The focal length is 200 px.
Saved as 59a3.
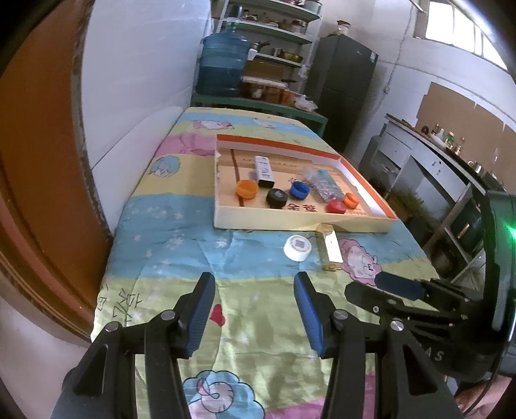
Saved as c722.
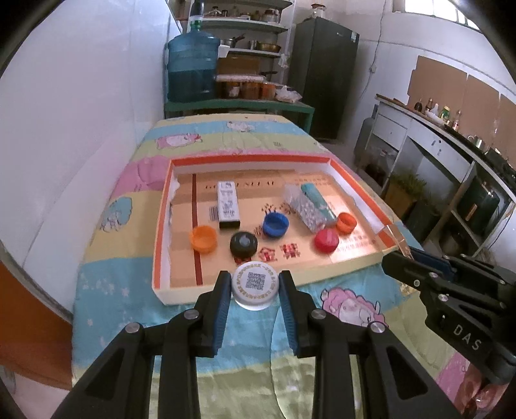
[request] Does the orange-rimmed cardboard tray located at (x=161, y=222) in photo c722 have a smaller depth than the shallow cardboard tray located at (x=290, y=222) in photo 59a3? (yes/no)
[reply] Yes.
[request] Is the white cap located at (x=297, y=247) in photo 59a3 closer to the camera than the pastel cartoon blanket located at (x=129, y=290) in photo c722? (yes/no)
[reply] No.
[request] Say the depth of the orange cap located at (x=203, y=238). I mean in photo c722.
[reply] ~20.6 cm.
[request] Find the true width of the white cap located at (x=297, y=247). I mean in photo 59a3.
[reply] ~2.9 cm.
